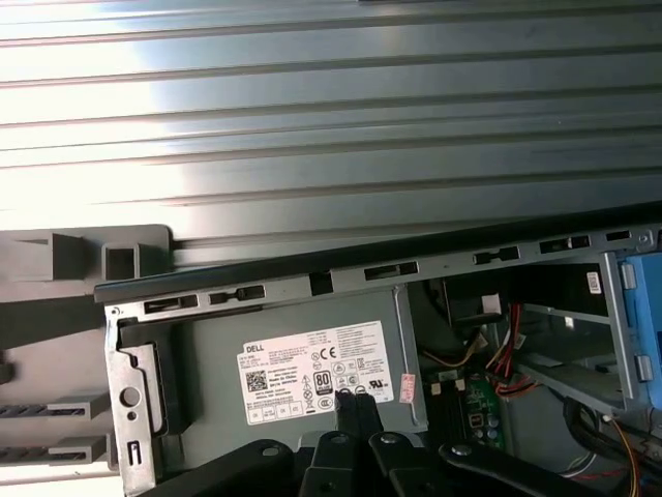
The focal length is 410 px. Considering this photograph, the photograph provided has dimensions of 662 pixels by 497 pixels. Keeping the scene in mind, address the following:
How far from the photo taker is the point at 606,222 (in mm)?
210

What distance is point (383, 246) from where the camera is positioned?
20.6 centimetres

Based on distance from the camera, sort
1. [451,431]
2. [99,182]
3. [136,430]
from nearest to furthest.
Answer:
1. [136,430]
2. [451,431]
3. [99,182]

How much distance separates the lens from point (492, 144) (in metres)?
0.38

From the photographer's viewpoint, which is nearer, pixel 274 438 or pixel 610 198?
pixel 274 438

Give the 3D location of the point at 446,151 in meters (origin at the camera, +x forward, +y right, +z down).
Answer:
(0.379, 0.107, -0.095)

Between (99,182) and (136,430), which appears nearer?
(136,430)

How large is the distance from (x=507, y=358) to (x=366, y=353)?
15.5 centimetres

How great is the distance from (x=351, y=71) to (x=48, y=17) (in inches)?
11.31

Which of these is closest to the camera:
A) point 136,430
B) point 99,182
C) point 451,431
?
point 136,430

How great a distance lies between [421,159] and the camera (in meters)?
0.38

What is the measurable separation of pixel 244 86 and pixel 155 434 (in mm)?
304

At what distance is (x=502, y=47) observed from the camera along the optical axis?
0.39m

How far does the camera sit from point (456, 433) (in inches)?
13.62

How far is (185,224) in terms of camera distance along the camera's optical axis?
37.2 centimetres

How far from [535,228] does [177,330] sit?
0.19 meters

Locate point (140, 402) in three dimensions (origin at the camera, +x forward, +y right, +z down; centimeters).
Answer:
(19.6, -9.2, 7.2)

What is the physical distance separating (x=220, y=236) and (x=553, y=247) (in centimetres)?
27.0

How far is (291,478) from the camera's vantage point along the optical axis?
0.10 meters

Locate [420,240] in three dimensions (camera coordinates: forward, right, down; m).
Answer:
(0.207, 0.045, -0.007)

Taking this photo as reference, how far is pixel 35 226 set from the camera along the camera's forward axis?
37.0 centimetres

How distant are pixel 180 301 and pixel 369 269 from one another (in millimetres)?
96
